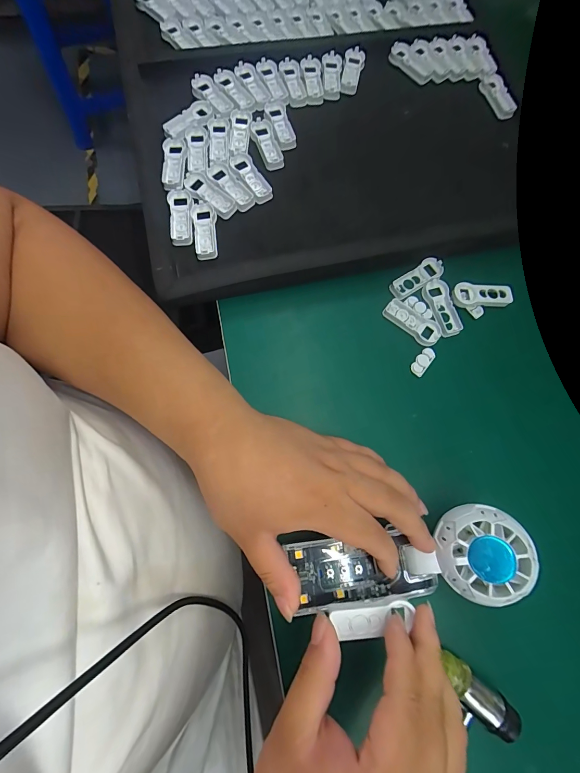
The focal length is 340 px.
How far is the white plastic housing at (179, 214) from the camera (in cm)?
32.1
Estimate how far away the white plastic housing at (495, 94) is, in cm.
38.4
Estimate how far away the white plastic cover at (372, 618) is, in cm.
21.6
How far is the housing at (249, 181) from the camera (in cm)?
33.6
